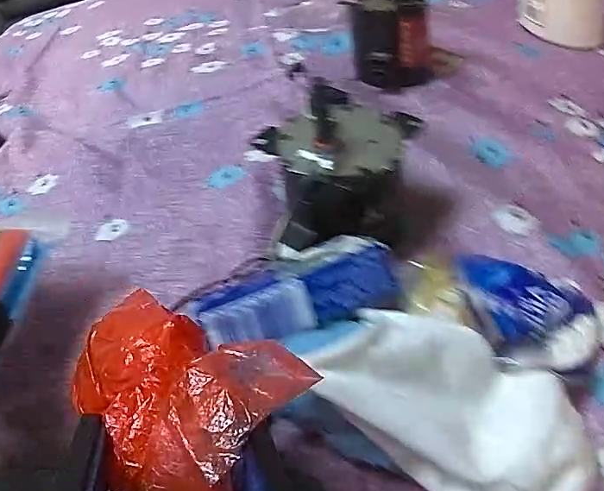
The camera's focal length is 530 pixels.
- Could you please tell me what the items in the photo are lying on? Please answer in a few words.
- A purple flowered fabric
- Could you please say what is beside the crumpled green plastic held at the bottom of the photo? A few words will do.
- The plastic is red, not green; a blue package is beside it
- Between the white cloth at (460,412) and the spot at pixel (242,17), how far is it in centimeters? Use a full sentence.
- The spot at pixel (242,17) and the white cloth at (460,412) sit about 46cm from each other.
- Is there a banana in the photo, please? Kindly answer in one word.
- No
